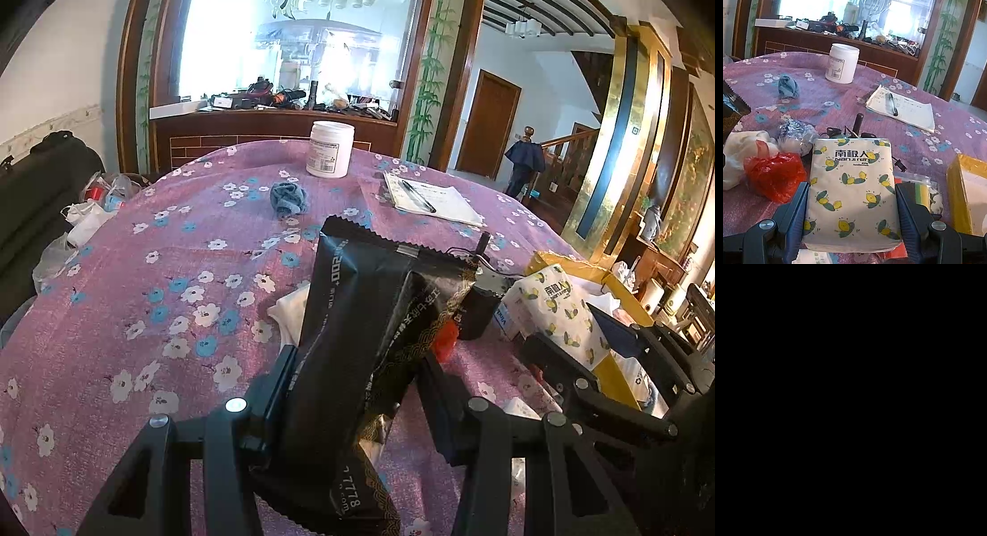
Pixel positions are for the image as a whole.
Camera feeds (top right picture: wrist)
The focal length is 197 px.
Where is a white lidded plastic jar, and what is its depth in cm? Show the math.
Position in the image: (842, 63)
Opposite edges: (828, 61), (856, 67)
Size in the image = √((856 - 828)² + (67 - 61)²) = 29 px
Actual size ≈ 8.3 cm
Distance from the camera = focal length × actual size / size in the image = 197 × 8.3 / 29 = 56.4 cm
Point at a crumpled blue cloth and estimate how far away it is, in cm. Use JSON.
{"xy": [788, 85], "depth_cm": 38.1}
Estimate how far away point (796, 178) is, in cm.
17.7
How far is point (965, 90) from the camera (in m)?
4.070
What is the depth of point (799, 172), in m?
0.182
